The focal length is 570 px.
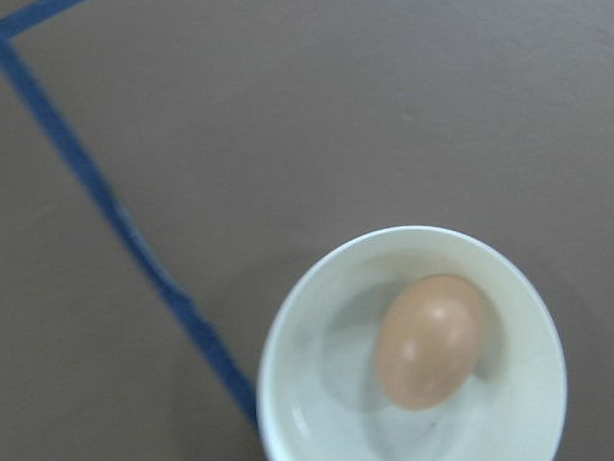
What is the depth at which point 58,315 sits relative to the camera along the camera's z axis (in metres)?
0.24

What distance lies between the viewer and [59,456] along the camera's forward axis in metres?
0.23

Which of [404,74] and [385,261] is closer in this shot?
[385,261]

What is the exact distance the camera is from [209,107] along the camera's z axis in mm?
273

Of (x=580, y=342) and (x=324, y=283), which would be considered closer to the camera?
(x=324, y=283)

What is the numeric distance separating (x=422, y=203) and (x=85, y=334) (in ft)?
0.54

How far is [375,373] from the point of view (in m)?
0.26

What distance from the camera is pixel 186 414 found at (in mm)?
242

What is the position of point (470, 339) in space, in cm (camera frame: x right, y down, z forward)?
(6.6, 4.4, 22.7)

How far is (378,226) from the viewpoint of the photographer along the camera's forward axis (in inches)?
10.80

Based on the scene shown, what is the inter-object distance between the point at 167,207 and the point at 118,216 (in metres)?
0.02

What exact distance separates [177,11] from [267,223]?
4.39 inches

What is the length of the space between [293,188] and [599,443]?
194 millimetres

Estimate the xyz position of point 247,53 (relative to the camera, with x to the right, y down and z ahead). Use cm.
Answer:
(-2.8, -8.6, 28.2)

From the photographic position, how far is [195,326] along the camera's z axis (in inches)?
9.89

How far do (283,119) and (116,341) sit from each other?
12.6 cm

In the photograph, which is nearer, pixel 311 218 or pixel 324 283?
pixel 324 283

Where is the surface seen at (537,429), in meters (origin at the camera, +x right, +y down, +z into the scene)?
(0.094, 0.081, 0.227)

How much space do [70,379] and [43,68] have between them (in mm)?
137

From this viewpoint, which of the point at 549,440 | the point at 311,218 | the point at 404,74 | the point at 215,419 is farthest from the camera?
the point at 404,74

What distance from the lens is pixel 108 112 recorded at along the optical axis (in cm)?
26.5

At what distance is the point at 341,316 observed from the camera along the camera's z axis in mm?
259

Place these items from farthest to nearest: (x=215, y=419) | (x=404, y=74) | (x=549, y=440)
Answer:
(x=404, y=74)
(x=215, y=419)
(x=549, y=440)
